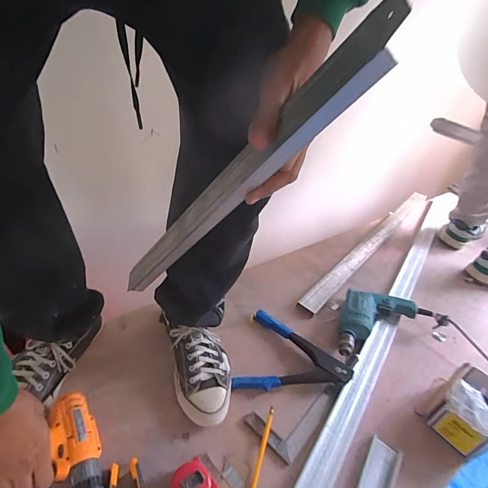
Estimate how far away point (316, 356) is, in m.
0.72
